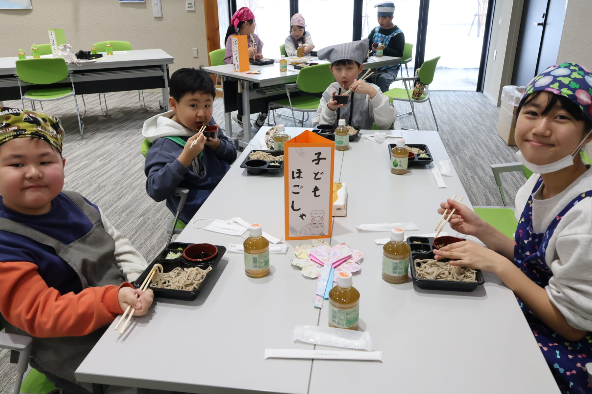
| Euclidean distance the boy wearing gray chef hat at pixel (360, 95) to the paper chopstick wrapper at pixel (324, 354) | 6ft |
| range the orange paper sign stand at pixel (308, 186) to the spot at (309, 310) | 1ft |
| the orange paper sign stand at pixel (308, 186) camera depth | 5ft |
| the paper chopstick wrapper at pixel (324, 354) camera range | 4ft |
